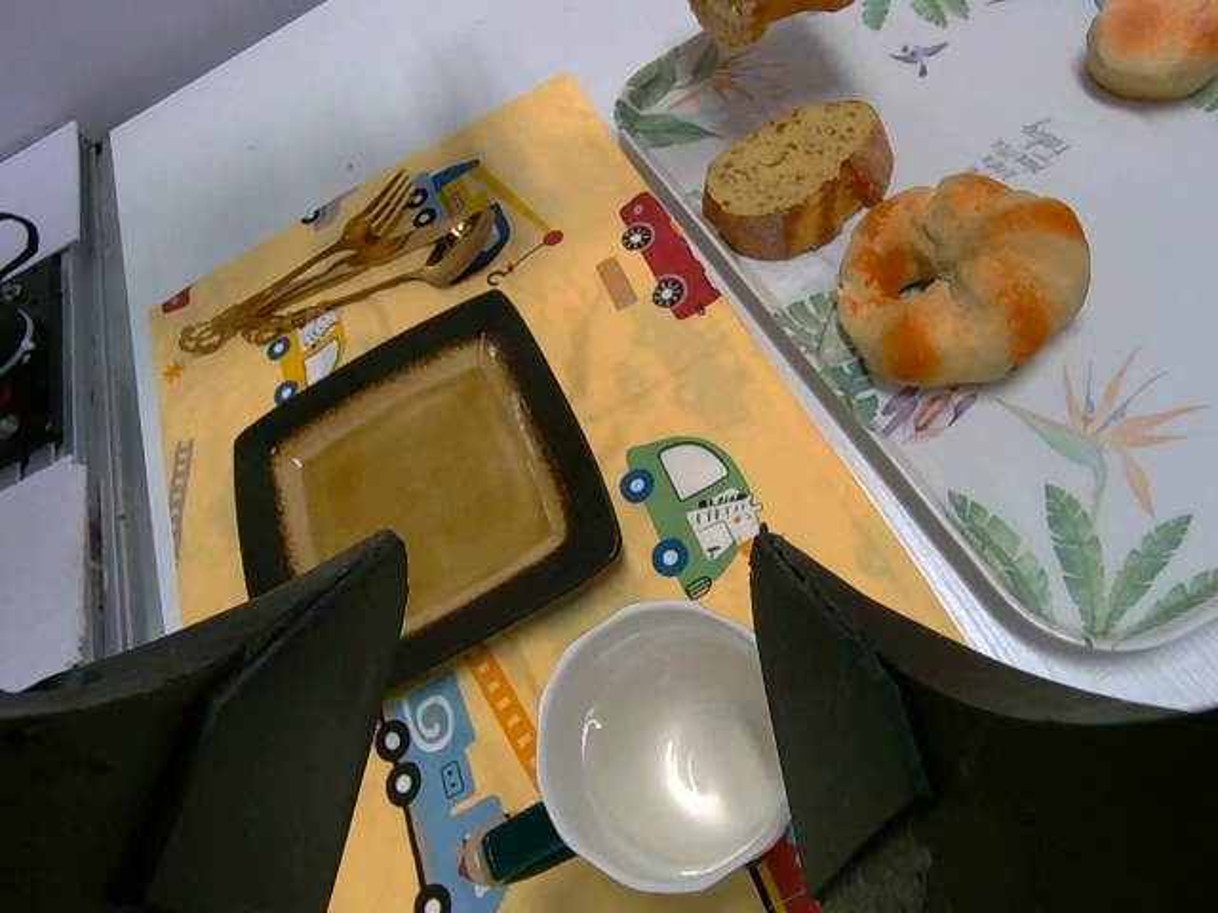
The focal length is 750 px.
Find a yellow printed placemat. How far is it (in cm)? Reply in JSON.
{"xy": [585, 246], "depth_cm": 46.7}
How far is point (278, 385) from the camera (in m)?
0.494
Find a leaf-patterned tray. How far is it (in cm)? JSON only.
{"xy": [1062, 470], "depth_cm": 32.7}
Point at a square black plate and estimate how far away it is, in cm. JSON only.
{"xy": [488, 318], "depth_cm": 43.6}
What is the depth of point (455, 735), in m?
0.358
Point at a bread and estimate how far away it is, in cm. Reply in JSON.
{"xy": [1000, 252], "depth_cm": 32.7}
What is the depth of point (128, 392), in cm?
53.8
